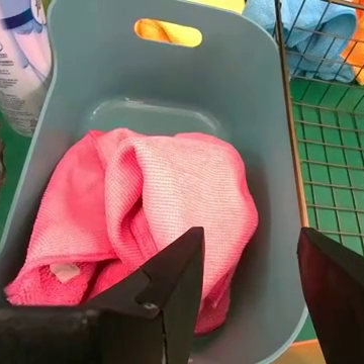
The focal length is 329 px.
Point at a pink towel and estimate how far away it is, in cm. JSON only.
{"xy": [147, 222], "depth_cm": 19.8}
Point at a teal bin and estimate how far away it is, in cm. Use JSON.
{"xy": [265, 131], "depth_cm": 27.9}
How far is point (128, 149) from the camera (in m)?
0.198
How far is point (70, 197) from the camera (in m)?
0.240
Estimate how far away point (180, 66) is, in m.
0.329
